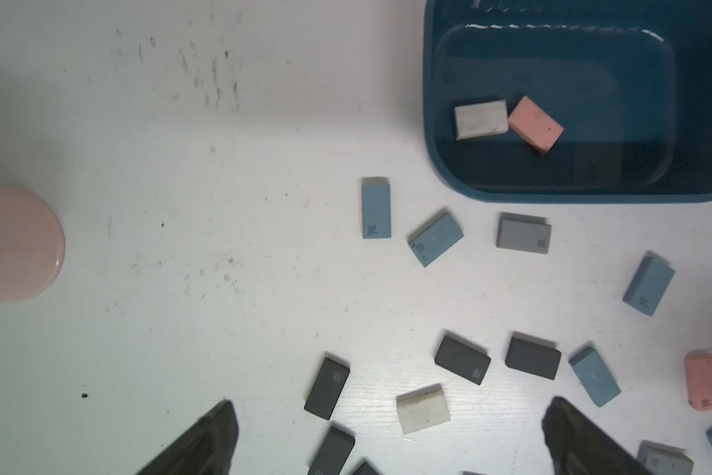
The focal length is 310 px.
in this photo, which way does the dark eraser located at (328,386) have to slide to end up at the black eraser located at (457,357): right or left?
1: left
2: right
2
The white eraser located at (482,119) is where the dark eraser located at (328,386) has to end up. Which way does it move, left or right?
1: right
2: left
1
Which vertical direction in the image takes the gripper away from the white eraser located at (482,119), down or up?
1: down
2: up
1
